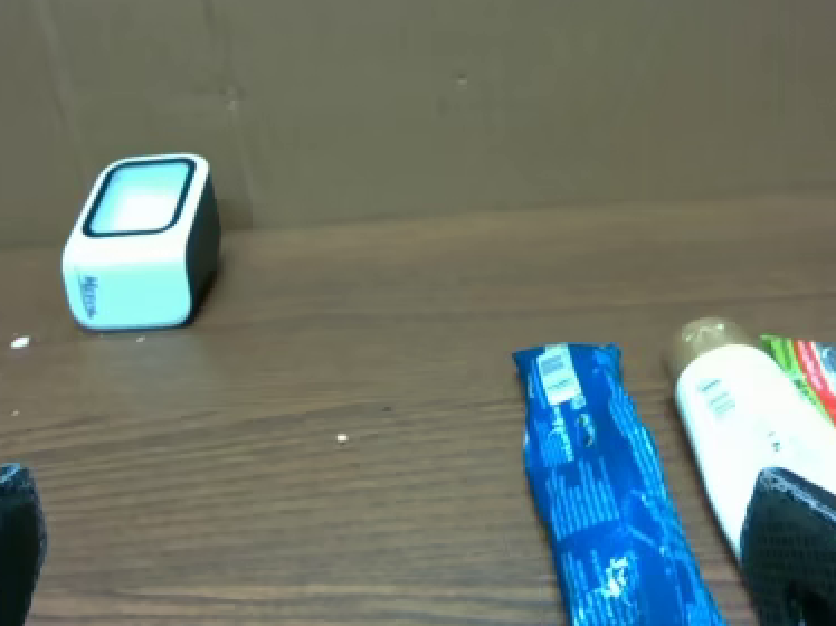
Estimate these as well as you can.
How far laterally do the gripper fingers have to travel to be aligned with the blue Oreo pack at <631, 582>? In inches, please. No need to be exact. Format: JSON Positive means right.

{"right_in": 3}

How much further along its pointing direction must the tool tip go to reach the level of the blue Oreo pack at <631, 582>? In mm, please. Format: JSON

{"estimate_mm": 108}

